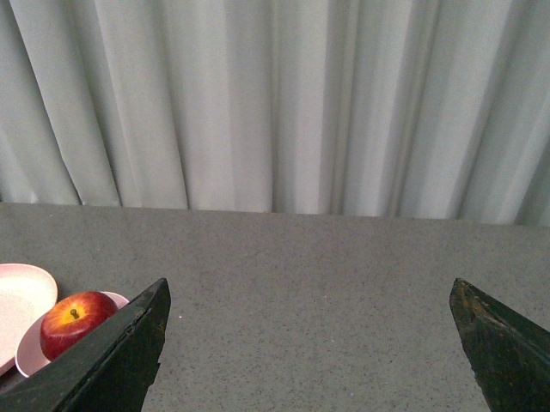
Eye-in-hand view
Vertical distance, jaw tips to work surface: 28.9 cm.
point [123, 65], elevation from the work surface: 28.5 cm.
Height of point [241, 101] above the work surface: 22.4 cm.
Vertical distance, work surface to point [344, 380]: 0.0 cm.
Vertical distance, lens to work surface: 36.0 cm.
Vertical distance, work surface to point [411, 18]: 34.9 cm.
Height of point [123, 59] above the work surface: 29.5 cm.
